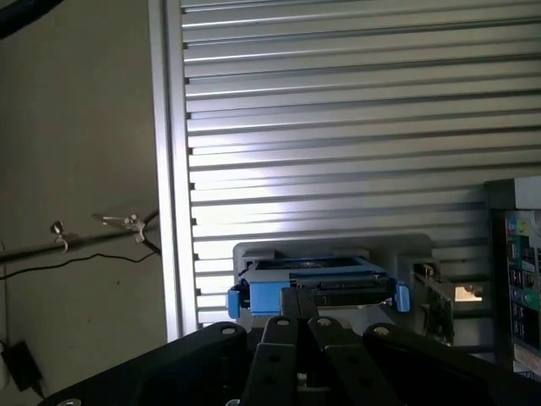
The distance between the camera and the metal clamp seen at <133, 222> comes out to 0.855 m.
